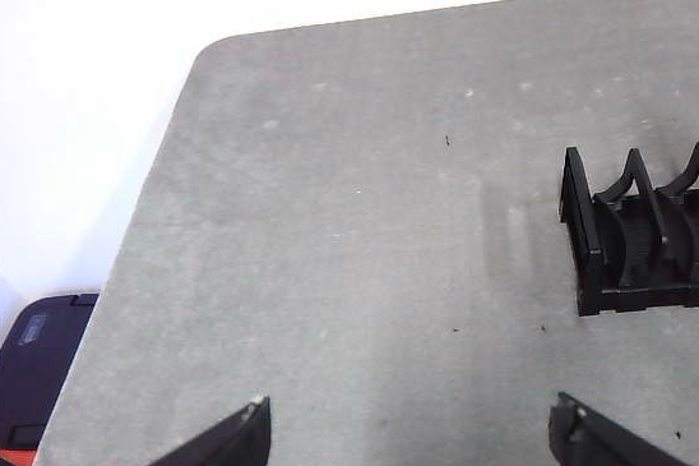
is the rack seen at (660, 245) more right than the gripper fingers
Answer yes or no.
yes
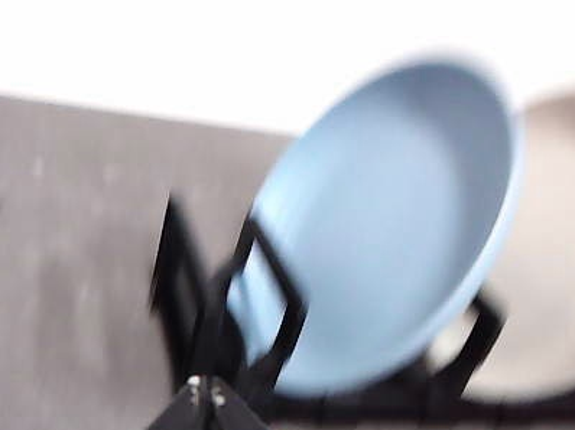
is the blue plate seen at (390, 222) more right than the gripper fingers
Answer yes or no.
yes
